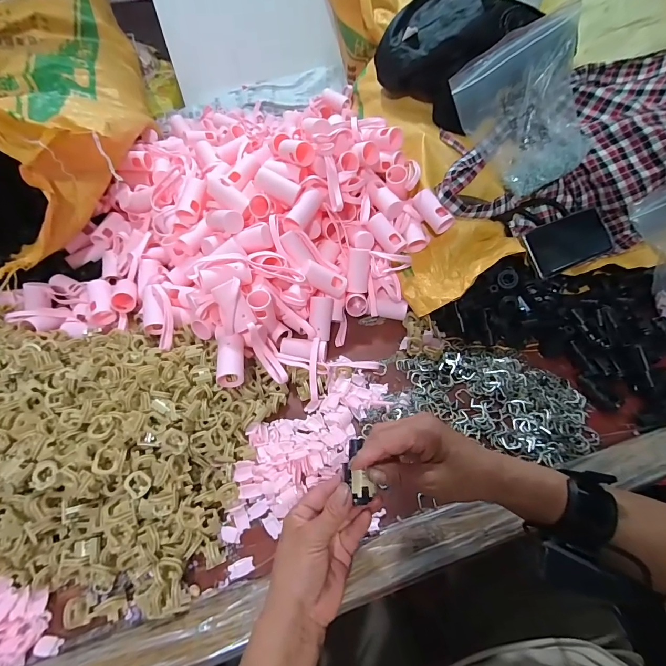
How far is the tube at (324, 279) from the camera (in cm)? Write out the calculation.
Opposite edges: (302, 267), (345, 290)
Physical size ≈ 6.7 cm
Size in the image = √((345 - 302)² + (290 - 267)²) = 49 px
Focal length ≈ 360 px
Depth = focal length × physical size / size in the image = 360 × 6.7 / 49 = 49.2 cm
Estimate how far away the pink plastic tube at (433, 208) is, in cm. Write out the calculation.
Opposite edges: (416, 193), (447, 229)
Physical size ≈ 6.8 cm
Size in the image = √((447 - 416)² + (229 - 193)²) = 48 px
Depth = focal length × physical size / size in the image = 360 × 6.8 / 48 = 51.0 cm
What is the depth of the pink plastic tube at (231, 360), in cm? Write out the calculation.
Opposite edges: (230, 335), (230, 387)
Physical size ≈ 6.5 cm
Size in the image = 387 - 335 = 52 px
Depth = focal length × physical size / size in the image = 360 × 6.5 / 52 = 45.0 cm
